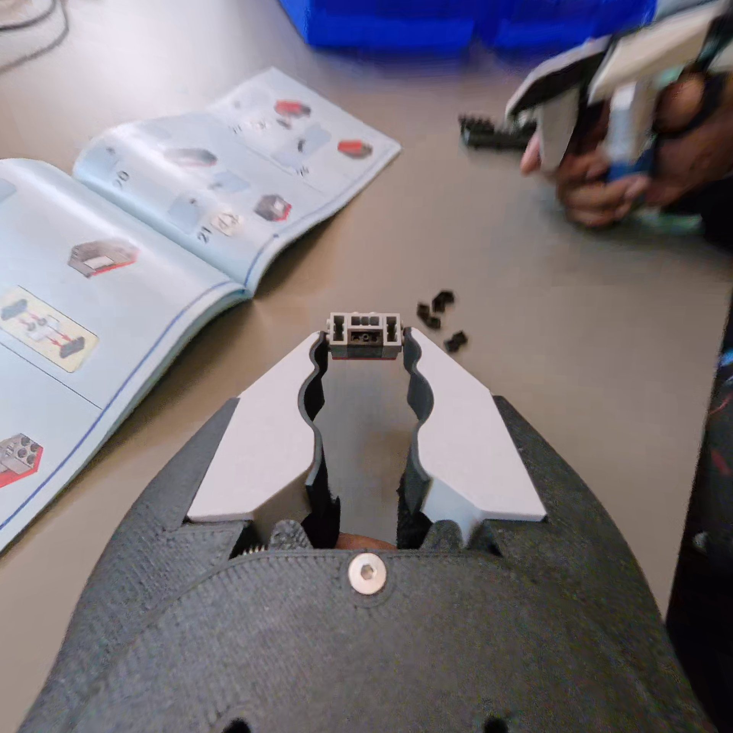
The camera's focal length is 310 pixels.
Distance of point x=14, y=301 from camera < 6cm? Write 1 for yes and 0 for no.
0

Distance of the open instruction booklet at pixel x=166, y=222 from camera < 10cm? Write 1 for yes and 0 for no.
0

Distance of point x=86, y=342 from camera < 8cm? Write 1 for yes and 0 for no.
0

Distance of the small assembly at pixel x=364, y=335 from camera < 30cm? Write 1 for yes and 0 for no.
1

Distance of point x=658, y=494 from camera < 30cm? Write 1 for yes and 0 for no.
1

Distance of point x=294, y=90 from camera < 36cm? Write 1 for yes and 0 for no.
1

